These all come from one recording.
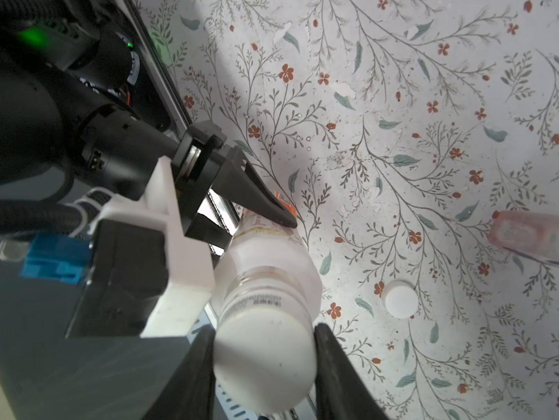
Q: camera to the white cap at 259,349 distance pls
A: about 87 millimetres
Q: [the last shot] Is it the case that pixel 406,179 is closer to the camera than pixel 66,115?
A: no
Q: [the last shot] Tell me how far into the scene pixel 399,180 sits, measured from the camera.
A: about 297 millimetres
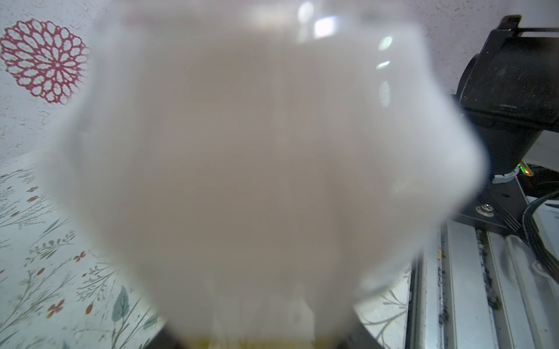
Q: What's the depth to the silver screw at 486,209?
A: about 203 millimetres
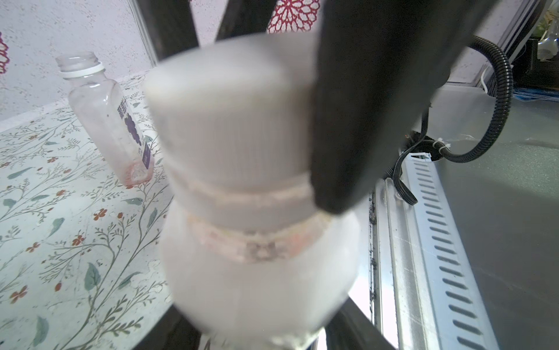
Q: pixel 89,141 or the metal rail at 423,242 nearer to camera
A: the metal rail at 423,242
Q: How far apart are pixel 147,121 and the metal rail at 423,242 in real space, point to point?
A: about 510 millimetres
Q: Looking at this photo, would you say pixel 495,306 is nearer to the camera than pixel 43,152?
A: yes
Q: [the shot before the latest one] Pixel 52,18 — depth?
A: about 433 millimetres
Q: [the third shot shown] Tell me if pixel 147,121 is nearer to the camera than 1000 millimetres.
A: yes
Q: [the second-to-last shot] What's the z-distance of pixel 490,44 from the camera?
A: about 193 millimetres
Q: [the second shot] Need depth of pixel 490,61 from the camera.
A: about 196 millimetres
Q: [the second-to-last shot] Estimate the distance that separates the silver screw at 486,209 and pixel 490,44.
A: about 154 millimetres
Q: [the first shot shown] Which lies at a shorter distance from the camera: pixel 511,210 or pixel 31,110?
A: pixel 31,110
